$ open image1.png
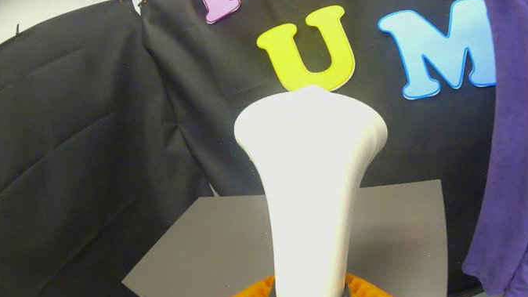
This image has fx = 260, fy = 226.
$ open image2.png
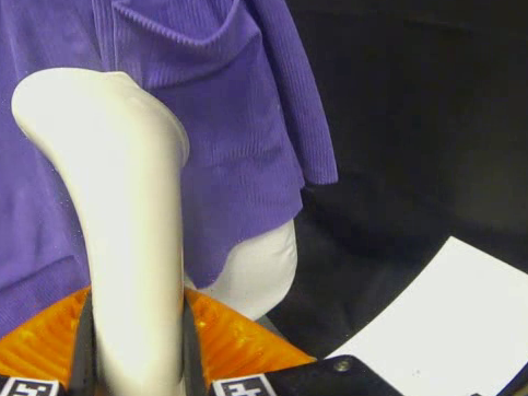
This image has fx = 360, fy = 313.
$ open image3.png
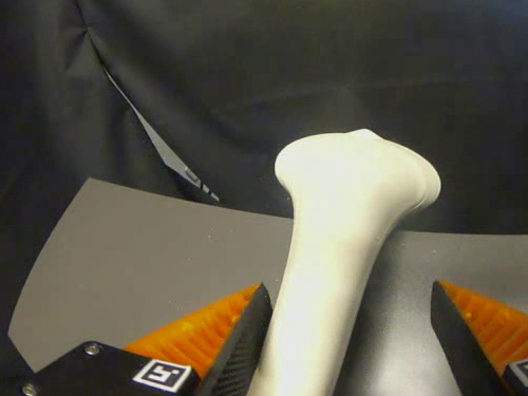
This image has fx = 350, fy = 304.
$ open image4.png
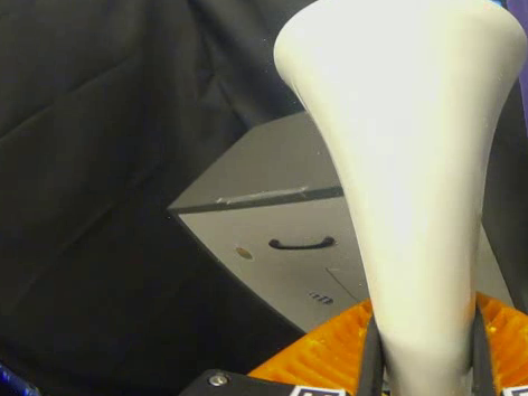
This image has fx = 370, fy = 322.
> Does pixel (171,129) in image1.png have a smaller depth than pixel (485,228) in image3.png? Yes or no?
no
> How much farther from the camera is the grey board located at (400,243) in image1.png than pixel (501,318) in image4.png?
134 millimeters
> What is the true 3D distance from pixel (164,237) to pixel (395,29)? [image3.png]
around 501 millimeters
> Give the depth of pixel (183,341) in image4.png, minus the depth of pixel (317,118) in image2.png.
893 millimeters
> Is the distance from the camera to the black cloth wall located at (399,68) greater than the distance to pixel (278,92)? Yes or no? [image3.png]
no
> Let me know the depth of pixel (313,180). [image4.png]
around 445 millimeters
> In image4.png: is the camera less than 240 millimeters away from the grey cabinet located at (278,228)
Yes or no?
no
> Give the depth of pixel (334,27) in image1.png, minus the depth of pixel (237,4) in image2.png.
494 millimeters
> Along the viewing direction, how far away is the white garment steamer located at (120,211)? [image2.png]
around 110 millimeters
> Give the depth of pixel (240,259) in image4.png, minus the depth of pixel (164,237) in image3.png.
345 millimeters
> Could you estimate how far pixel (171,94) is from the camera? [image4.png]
around 1154 millimeters
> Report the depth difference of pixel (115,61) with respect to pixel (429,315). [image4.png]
around 923 millimeters
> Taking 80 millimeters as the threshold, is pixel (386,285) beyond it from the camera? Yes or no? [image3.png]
yes
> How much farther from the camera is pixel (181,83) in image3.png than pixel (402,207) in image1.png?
471 millimeters
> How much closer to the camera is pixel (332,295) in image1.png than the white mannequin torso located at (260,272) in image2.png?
239 millimeters
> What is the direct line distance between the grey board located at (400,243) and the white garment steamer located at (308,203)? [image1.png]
around 199 millimeters
